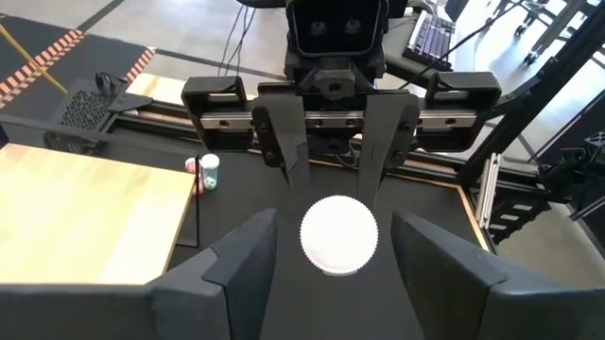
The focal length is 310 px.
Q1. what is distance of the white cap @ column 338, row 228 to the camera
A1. Maybe 10.1 cm.

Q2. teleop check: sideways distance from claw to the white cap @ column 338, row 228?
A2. Looks like 0.1 cm to the right.

